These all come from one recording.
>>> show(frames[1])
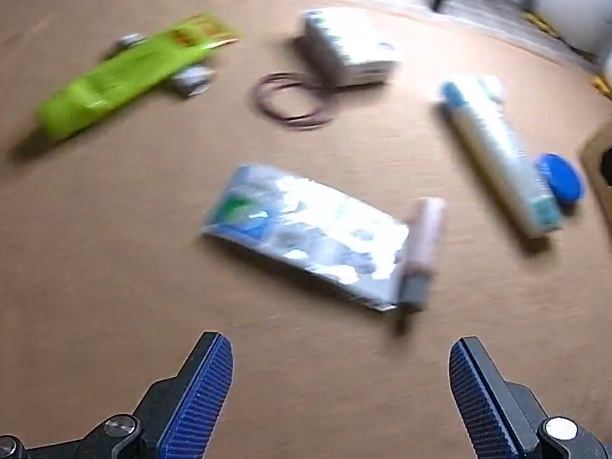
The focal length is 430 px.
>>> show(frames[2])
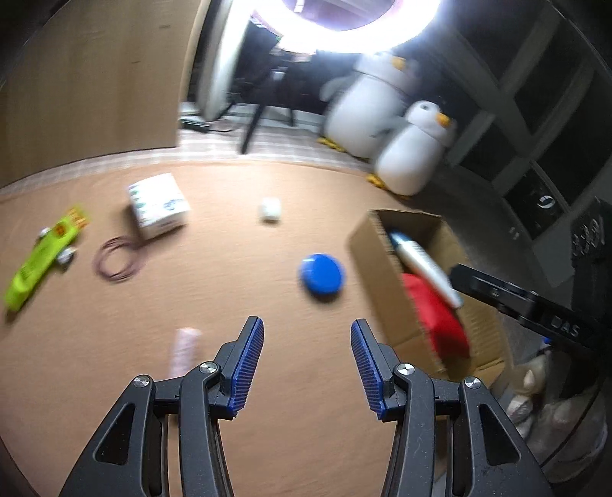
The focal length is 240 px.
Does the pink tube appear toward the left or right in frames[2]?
left

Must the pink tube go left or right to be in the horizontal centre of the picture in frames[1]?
left

